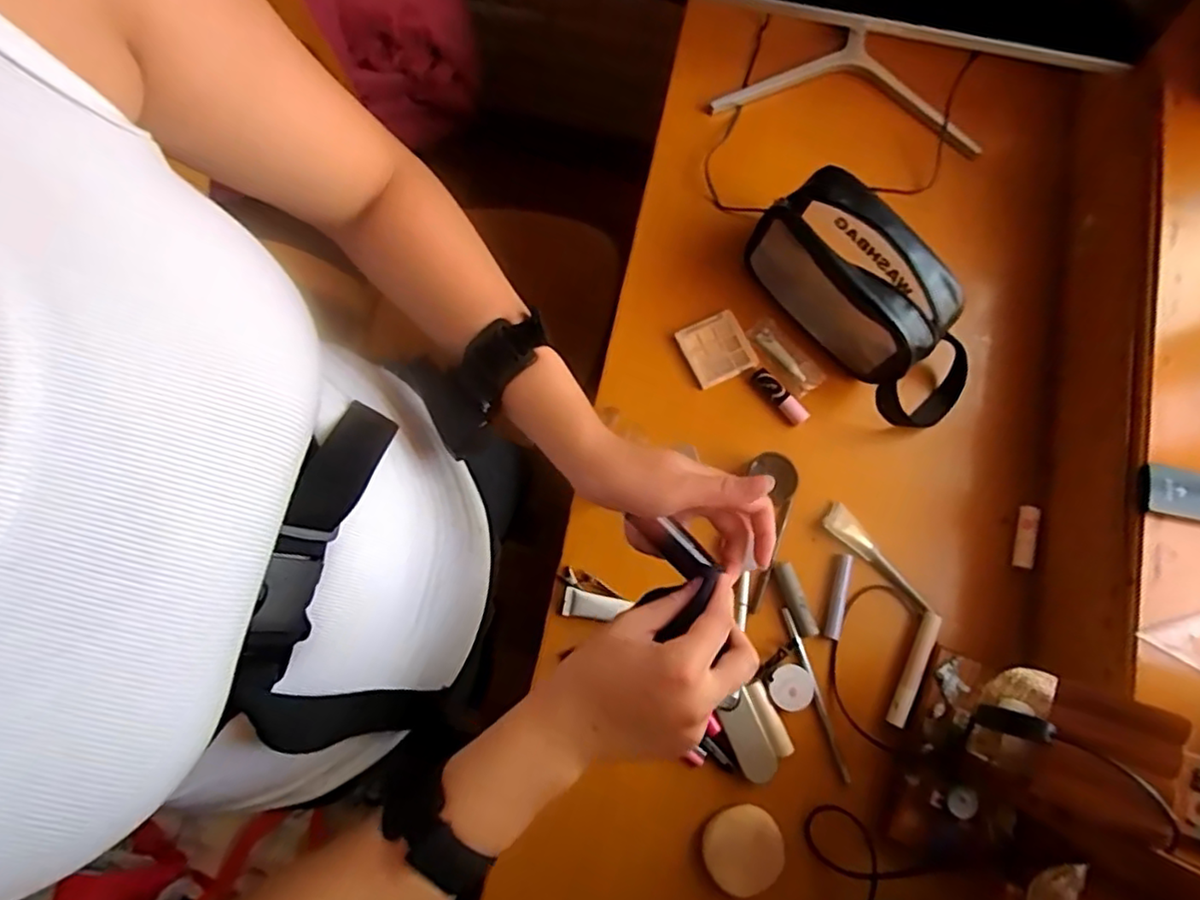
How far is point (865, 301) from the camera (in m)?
0.606
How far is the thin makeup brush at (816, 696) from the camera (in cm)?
62.4
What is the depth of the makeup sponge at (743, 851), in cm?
60.2
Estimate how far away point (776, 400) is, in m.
0.681
